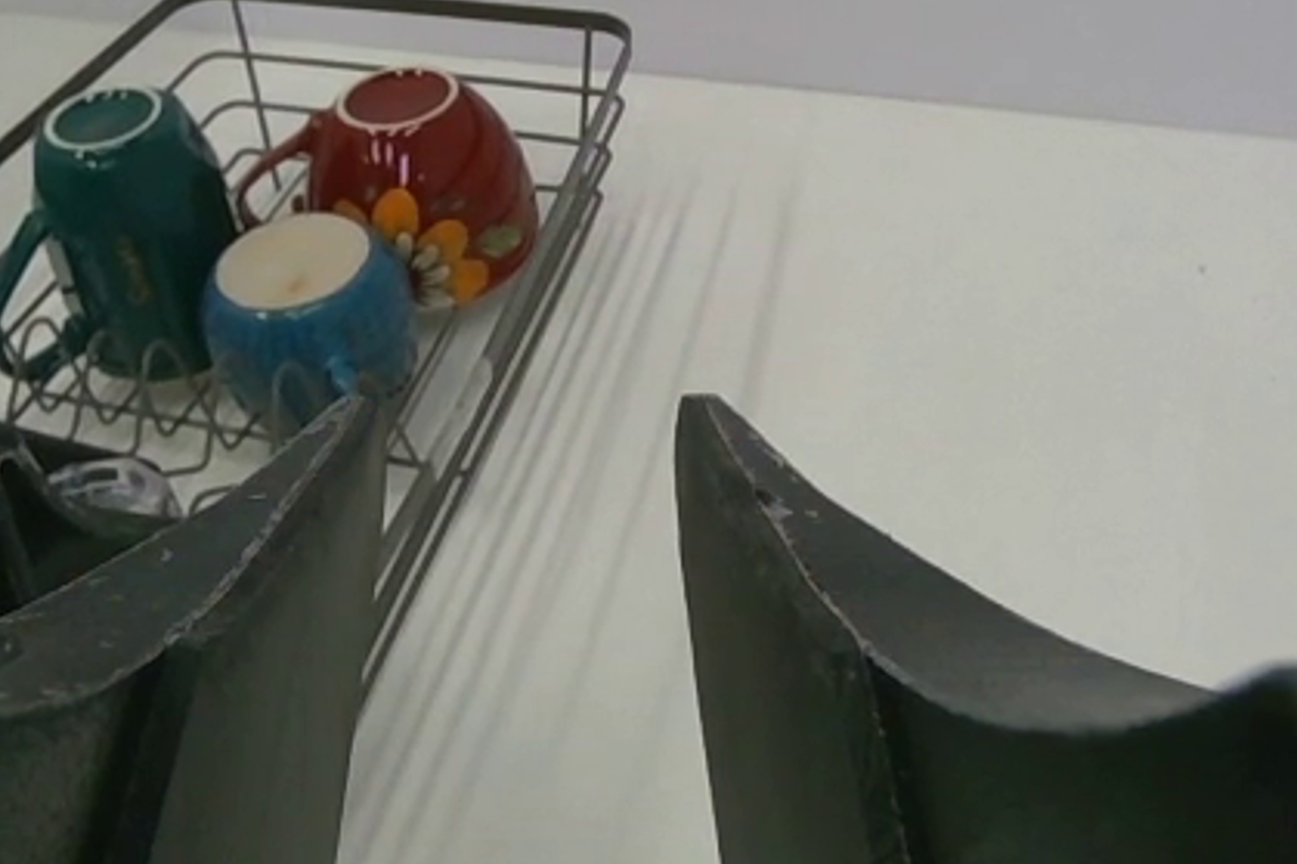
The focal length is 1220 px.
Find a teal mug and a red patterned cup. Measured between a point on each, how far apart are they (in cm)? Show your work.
Teal mug: at (134, 221), depth ≈ 48.0 cm
Red patterned cup: at (410, 153), depth ≈ 52.1 cm
Difference in the image plane ≈ 10.9 cm
Depth difference = 52.1 − 48.0 = 4.1 cm
Total distance = √(difference in the image plane² + depth difference²) = √(10.9² + 4.1²) = 11.6 cm
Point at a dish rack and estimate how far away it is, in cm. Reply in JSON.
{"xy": [162, 428], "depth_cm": 53.0}
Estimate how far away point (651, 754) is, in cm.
40.4
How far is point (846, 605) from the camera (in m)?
0.084
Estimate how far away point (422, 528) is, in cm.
48.2
